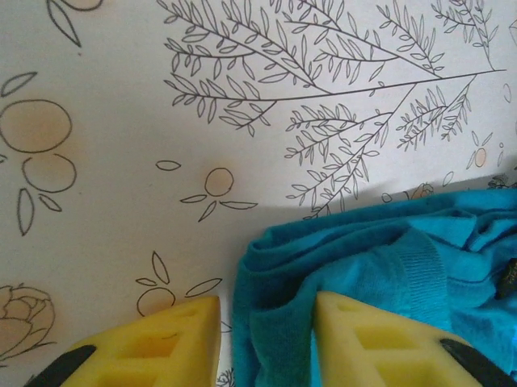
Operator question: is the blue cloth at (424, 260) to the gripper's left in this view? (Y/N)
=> N
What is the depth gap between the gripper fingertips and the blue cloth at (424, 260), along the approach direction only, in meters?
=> Approx. 0.01 m
